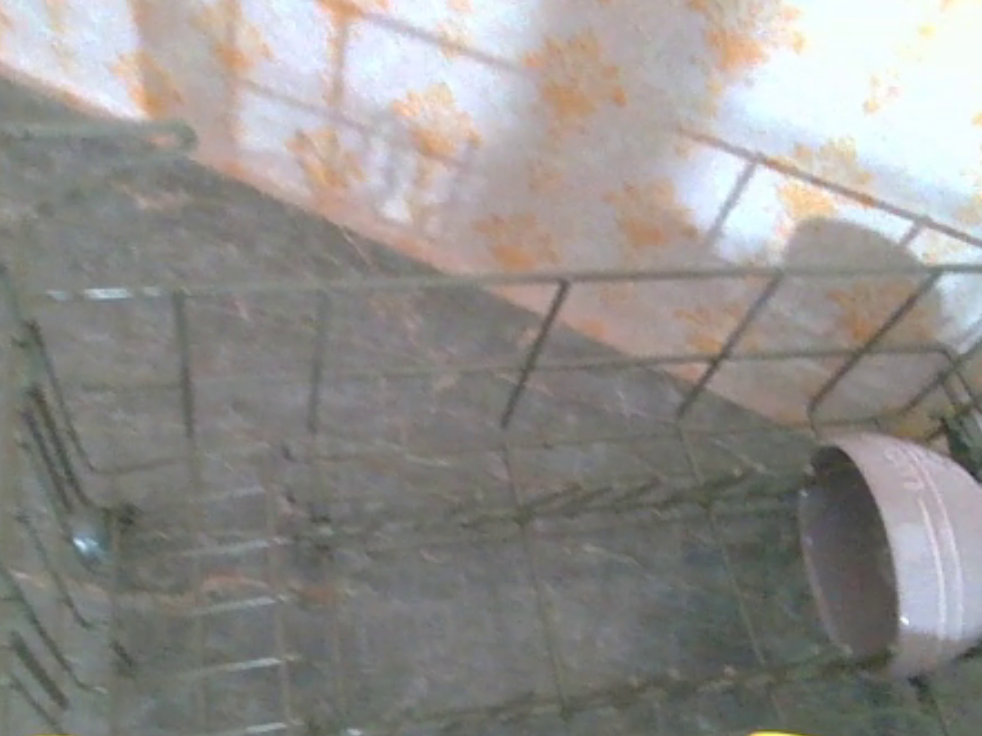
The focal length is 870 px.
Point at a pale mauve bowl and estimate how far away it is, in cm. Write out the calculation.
Position in the image: (903, 550)
Opposite edges: (873, 434), (948, 660)
Apparent size = sqrt((948 - 873)**2 + (660 - 434)**2) = 238 px
Actual size ~ 10.1 cm
Depth = focal length * actual size / apparent size = 870 * 10.1 / 238 = 36.9 cm
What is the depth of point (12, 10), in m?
0.607
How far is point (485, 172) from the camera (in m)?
0.541
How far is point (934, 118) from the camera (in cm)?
40.8
